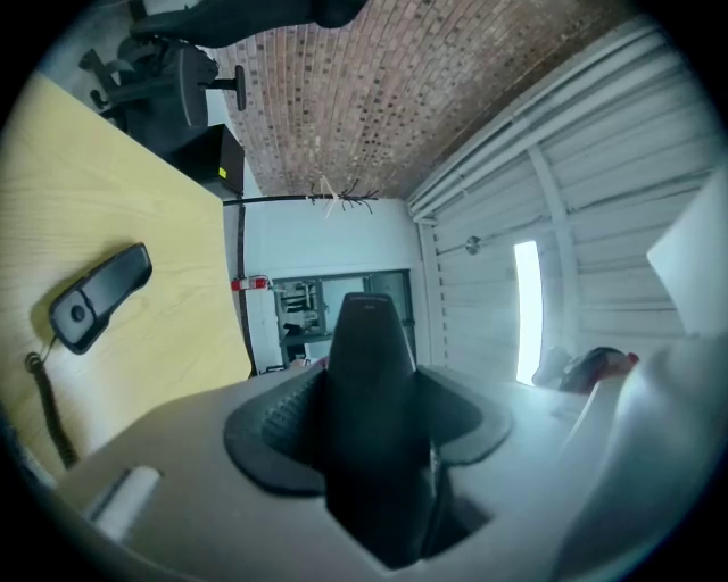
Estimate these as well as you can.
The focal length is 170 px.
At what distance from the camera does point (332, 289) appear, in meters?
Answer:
2.506 m
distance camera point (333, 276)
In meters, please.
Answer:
2.521 m
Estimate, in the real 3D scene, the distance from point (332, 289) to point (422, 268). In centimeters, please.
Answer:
141.1 cm
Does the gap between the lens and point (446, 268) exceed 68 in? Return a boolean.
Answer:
true
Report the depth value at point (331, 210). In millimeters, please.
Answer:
2304 mm
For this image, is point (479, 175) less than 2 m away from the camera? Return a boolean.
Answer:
true
